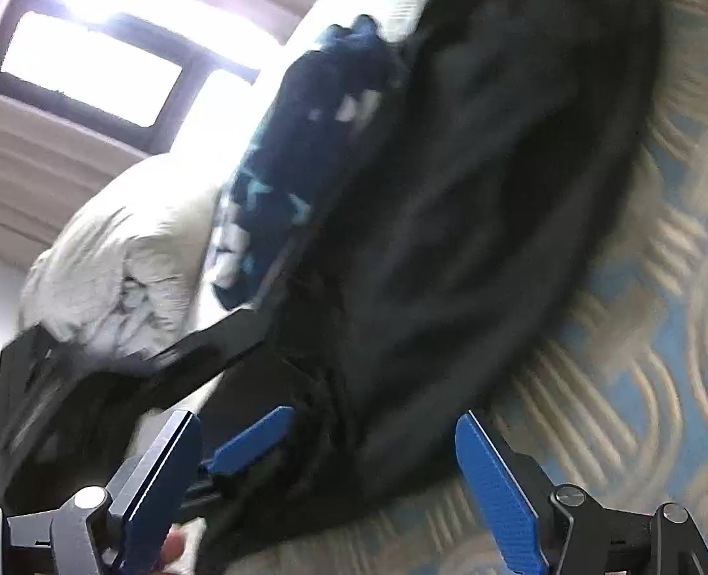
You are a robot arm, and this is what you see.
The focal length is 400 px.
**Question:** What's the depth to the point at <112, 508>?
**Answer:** 6.2 cm

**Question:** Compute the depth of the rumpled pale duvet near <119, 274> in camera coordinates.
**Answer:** 71.7 cm

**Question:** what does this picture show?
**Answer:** a gripper with blue pads is near a big piece of black fabric, with pale bedding and a window behind it.

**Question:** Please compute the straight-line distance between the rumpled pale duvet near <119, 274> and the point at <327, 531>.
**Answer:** 71.5 cm

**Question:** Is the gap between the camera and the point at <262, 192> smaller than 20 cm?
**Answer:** no

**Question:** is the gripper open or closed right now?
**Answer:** it's open

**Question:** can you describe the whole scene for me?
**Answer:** it's a tilted, slightly blurry view of a room with a large black cloth running across the middle and a blue and beige patterned carpet on the right. on the left there's rumpled pale bedding and a dark blue patterned fabric item, with bright light coming through a window above. black gripper jaws with blue pads poke in at the bottom, and another dark device with a blue pad is on the left.

